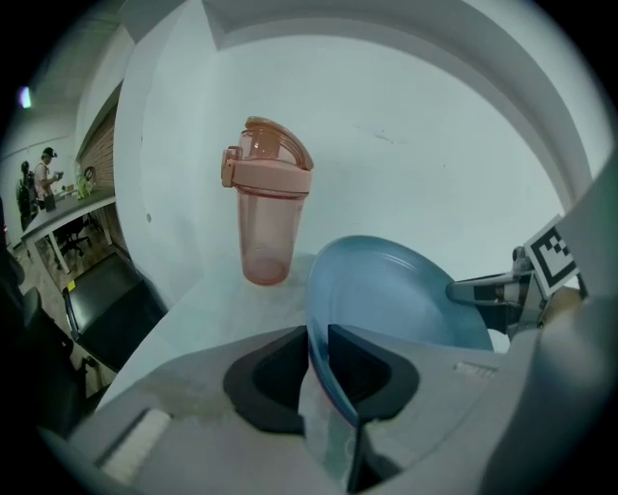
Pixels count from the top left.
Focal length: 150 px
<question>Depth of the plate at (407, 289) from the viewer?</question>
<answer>17.8 cm or so.</answer>
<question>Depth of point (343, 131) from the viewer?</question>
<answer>28.0 cm or so.</answer>
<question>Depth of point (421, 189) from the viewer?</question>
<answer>30.2 cm or so.</answer>
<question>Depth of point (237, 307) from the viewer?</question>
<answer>14.9 cm or so.</answer>
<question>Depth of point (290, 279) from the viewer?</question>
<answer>20.7 cm or so.</answer>
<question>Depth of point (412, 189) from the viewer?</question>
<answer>30.6 cm or so.</answer>
